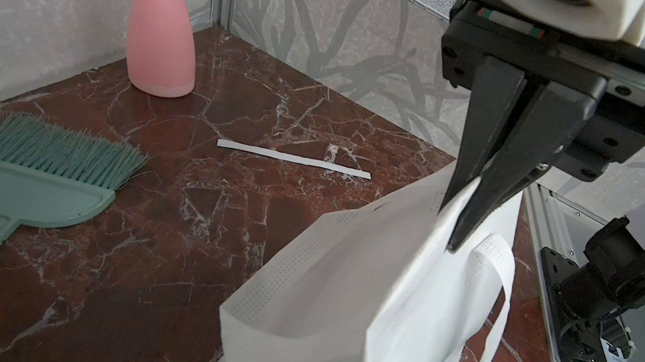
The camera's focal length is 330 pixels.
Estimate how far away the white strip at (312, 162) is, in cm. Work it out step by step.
True size ≈ 23.0 cm
Endpoints: (217, 141), (371, 176)
Size in pixels = √((371 - 217)² + (176 - 141)²) = 158 px
Distance = focal length · true size / size in pixels = 330 · 23.0 / 158 = 48.0 cm
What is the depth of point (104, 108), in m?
0.415
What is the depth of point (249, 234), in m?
0.377
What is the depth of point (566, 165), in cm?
18.4
